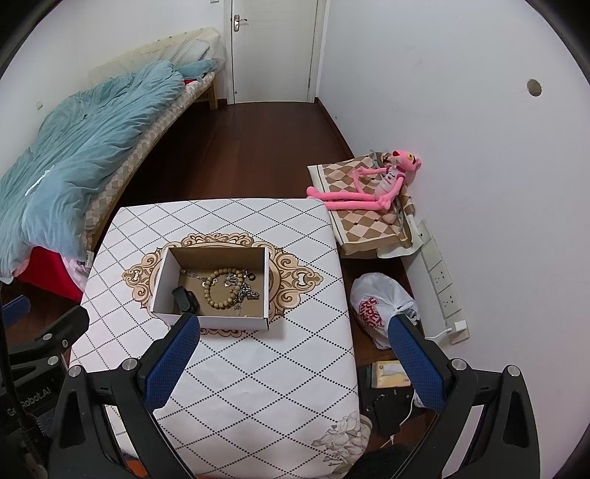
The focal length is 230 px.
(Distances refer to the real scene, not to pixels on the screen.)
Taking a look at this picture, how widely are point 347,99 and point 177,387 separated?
171.4 centimetres

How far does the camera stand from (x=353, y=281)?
907 millimetres

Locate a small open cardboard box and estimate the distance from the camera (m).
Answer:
(162, 280), 0.329 m

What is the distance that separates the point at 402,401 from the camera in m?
0.62

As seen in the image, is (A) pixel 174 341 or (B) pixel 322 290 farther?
(B) pixel 322 290

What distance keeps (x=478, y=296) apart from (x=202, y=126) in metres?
2.20

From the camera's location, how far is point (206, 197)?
1.17 meters

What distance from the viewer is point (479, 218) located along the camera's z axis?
461 mm

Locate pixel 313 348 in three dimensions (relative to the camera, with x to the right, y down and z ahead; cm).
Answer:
(3.4, 15.8, 34.7)

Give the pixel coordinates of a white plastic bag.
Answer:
(380,306)

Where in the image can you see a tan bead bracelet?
[221,291]

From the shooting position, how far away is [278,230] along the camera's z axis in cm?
48.0

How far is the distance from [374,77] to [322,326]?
121.9cm

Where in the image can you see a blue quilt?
(70,155)

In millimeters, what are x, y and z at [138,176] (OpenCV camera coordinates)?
(-1080, -523, 1262)

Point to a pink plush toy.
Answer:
(372,184)

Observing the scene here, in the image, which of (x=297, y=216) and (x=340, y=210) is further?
(x=340, y=210)

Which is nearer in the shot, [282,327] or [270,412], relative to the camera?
[270,412]

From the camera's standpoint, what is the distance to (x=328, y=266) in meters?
0.44

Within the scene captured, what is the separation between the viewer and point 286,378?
316 mm

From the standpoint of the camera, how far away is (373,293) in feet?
2.48

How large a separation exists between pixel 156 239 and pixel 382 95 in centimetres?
112.6
